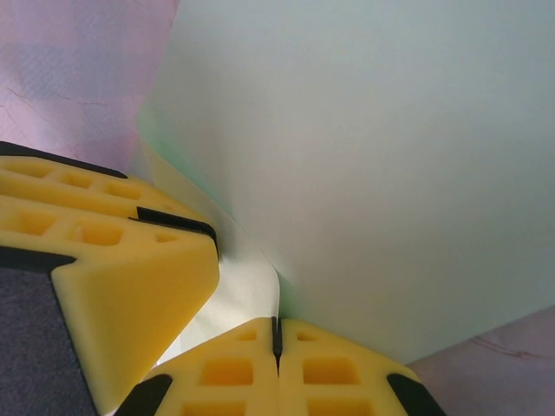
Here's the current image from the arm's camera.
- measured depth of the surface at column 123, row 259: 6.5 centimetres
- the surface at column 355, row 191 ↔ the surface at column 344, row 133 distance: 1.1 centimetres
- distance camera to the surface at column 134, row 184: 10.4 centimetres
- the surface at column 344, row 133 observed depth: 6.6 centimetres
